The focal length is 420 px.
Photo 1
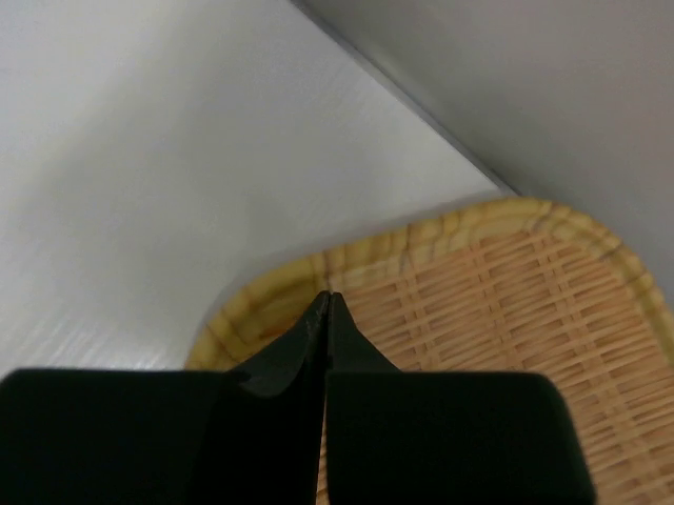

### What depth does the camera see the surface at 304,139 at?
About 157 millimetres from the camera.

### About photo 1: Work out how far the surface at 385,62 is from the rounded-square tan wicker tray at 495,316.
About 114 millimetres, straight-line.

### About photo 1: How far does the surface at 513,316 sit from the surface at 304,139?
~112 millimetres

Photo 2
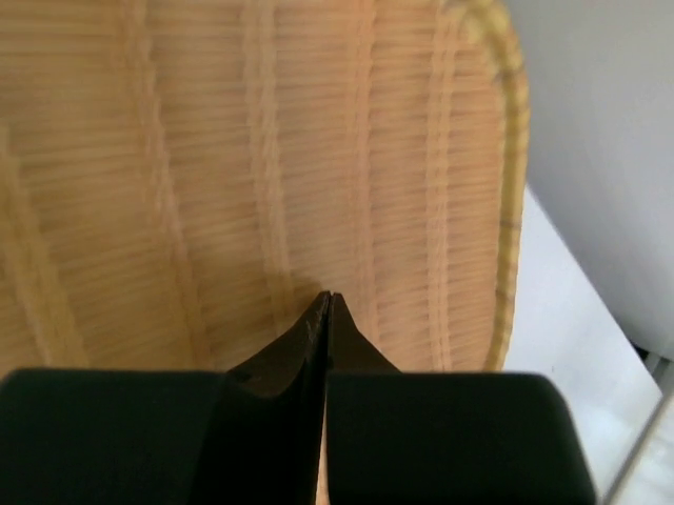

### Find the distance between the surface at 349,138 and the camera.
The camera is 139 millimetres from the surface at 349,138.

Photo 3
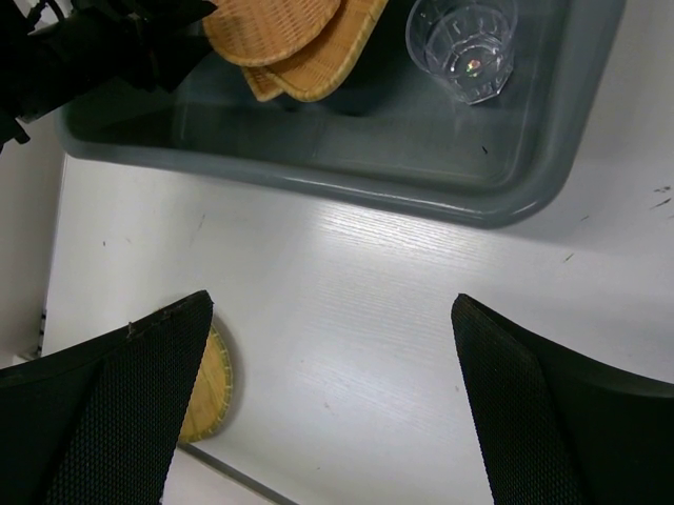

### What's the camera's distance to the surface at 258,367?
Estimated at 501 millimetres.

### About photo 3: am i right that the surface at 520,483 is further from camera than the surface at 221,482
No.

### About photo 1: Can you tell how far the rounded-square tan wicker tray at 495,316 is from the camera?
Close to 170 millimetres.

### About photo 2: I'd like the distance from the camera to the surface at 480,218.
I'd say 171 millimetres.

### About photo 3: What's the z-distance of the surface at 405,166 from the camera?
About 419 millimetres.

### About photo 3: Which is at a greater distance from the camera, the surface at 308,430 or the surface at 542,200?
It's the surface at 308,430.

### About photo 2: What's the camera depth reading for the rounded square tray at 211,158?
120 millimetres or so.

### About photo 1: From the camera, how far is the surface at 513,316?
Somewhere near 173 millimetres.

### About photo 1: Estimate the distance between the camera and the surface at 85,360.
The camera is 141 millimetres from the surface at 85,360.

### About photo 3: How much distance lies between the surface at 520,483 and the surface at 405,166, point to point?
roughly 356 millimetres

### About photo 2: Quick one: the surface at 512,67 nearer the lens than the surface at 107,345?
No.

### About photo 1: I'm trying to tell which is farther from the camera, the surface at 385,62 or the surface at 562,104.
It would be the surface at 385,62.

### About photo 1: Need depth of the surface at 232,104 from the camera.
Roughly 148 millimetres.

